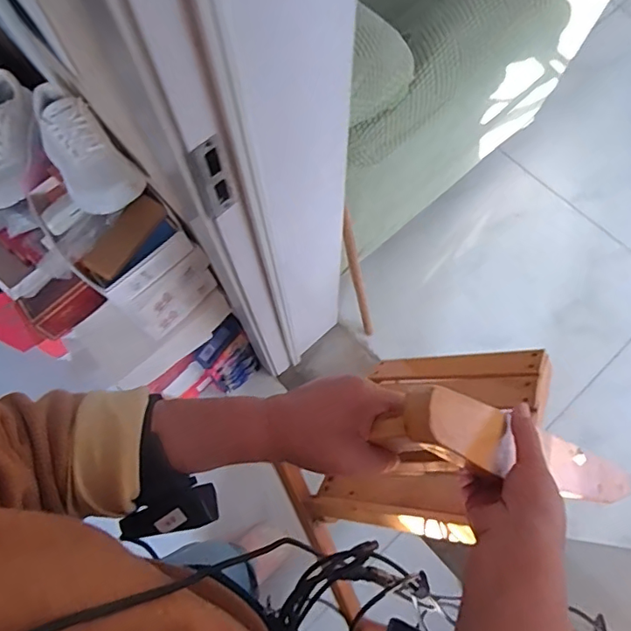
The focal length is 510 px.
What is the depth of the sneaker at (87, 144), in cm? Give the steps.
Edges: (34, 89), (128, 205)
Actual span parallel to the image plane ≈ 23.9 cm
Span in pixels = √((128 − 34)² + (205 − 89)²) = 149 px
Depth = focal length × actual span / span in pixels = 510 × 23.9 / 149 = 81.8 cm
